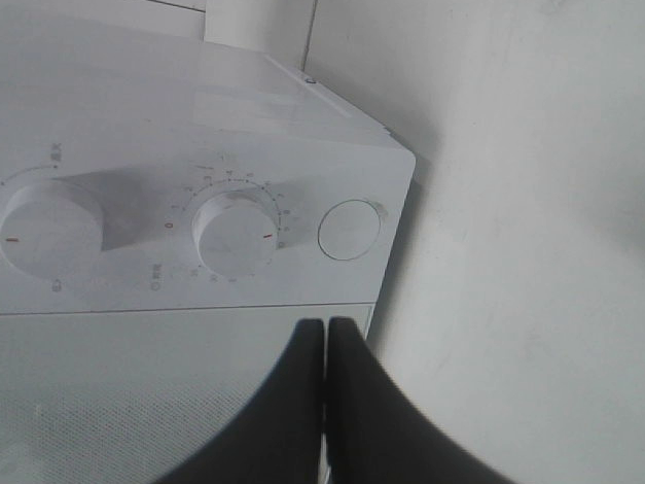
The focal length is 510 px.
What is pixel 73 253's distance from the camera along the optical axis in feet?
0.688

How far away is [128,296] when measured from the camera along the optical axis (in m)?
0.245

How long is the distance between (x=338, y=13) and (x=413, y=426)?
15.39 inches

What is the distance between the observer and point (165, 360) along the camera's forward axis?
27.1cm

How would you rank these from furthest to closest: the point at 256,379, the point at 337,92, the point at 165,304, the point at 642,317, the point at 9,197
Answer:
the point at 337,92 → the point at 256,379 → the point at 165,304 → the point at 9,197 → the point at 642,317

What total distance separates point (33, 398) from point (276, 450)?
0.233 metres

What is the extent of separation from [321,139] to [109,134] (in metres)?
0.093

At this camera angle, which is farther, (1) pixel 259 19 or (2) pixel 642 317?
(1) pixel 259 19

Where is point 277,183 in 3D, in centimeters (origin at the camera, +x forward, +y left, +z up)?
(24.3, 2.2, 2.8)

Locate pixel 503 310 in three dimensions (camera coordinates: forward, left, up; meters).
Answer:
(0.225, -0.078, -0.030)

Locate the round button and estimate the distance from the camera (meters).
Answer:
[349, 230], 0.269 meters

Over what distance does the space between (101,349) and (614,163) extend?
236mm

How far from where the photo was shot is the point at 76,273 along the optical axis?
0.231m

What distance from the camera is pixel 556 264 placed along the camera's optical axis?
0.199m

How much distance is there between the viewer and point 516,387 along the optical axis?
0.217m

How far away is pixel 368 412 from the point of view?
0.080 m

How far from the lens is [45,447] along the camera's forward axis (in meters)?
0.269

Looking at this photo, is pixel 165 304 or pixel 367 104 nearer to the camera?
pixel 165 304
